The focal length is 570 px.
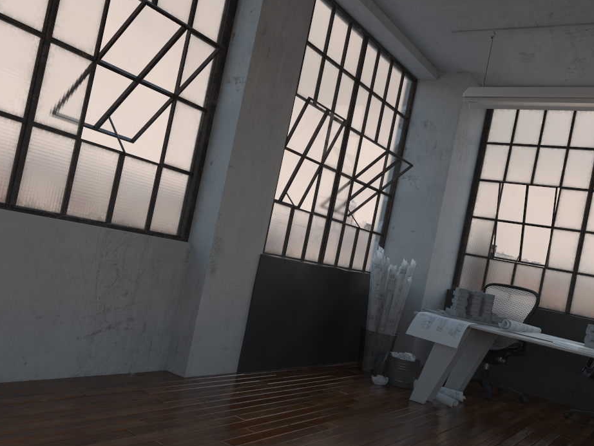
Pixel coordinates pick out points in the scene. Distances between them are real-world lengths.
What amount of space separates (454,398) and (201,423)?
268 cm

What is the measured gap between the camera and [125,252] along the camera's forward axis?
11.4 ft

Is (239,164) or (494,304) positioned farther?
(494,304)

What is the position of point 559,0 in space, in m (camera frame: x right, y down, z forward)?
(2.01, -1.70, 4.43)

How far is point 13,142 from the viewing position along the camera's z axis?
9.52ft

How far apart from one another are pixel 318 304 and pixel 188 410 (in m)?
2.08

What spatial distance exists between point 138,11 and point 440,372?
10.9 ft

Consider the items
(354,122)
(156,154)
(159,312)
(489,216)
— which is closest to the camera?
(159,312)

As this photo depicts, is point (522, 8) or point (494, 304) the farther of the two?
point (494, 304)

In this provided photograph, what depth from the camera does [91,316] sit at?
333cm

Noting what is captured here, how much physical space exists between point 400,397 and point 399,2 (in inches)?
131

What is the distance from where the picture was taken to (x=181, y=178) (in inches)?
152

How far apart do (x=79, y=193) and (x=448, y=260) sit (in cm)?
452

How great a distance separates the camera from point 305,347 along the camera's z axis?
4.94 meters

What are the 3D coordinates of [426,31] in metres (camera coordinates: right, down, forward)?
(1.23, -1.81, 5.46)

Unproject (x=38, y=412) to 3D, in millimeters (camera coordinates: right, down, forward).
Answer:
(-1202, 881, 2620)

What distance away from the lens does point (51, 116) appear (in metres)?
3.05

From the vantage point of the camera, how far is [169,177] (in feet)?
12.4

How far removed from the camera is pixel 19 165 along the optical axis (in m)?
2.91

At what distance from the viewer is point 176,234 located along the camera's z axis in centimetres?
390

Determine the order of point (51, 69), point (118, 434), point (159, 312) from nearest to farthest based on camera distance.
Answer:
point (118, 434) < point (51, 69) < point (159, 312)

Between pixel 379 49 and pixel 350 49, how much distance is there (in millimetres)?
542

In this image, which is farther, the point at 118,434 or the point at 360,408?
the point at 360,408
